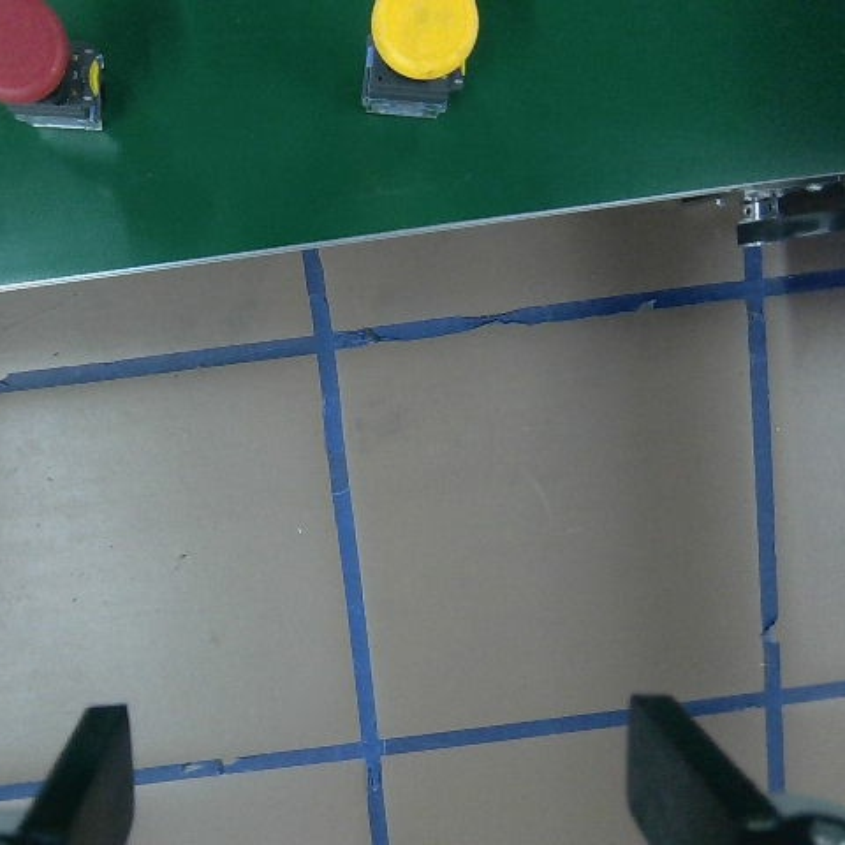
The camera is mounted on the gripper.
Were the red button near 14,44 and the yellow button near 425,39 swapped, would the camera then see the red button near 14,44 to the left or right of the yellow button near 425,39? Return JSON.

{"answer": "right"}

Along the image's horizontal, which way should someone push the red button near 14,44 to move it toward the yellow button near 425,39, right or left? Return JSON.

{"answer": "right"}

